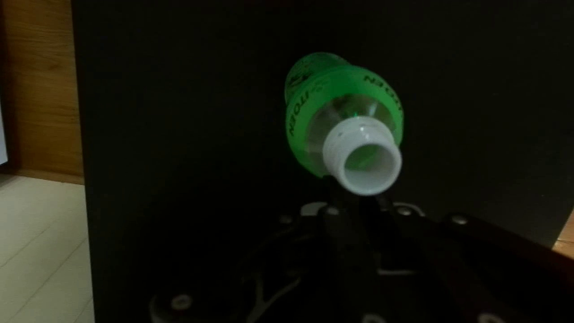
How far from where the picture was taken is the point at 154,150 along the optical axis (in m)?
0.345

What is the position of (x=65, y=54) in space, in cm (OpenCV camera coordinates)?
(-49.9, -24.1, 73.4)

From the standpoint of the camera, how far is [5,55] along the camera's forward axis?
73.4 cm

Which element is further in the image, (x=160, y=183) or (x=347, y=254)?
(x=160, y=183)

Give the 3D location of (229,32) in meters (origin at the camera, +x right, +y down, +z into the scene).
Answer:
(-0.055, -0.120, 0.302)

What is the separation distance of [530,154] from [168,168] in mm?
387

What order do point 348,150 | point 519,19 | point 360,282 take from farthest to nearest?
point 519,19, point 348,150, point 360,282

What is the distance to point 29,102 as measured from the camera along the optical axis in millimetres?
771

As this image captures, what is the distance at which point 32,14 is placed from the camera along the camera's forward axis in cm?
70.5

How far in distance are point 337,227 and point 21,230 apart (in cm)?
75.4

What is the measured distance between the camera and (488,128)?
1.112 feet

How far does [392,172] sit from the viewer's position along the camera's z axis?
13.9 cm

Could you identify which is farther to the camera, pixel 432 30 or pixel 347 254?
pixel 432 30

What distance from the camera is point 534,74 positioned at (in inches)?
12.53

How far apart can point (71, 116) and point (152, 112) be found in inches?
23.42

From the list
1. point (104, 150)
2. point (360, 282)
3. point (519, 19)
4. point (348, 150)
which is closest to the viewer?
point (360, 282)

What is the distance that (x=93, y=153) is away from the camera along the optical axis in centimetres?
34.7

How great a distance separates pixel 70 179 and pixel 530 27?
960 mm

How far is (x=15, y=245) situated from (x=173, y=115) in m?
0.501

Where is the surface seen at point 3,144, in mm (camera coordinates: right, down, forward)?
(-654, -42, 754)

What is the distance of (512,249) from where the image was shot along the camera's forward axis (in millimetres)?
104

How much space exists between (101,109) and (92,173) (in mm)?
75

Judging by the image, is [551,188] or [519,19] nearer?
[519,19]
